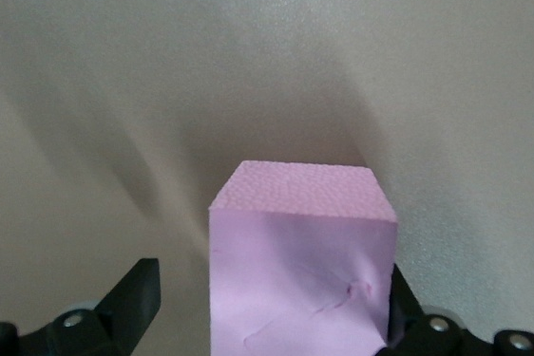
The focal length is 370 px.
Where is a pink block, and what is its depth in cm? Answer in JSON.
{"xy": [304, 233], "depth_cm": 11.5}
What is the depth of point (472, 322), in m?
0.185
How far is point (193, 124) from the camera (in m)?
0.172
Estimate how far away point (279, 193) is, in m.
0.131
